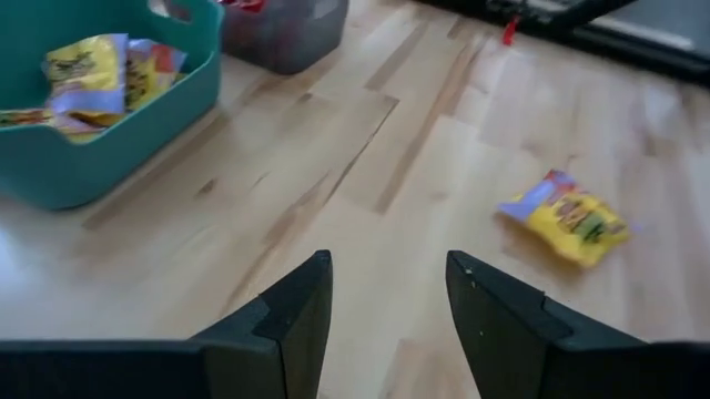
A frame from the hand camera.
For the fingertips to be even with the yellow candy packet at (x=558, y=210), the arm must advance 6.2 in.
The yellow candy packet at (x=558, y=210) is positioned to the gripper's right.
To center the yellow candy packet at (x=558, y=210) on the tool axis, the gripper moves 5.6 in to the right and 1.7 in down.
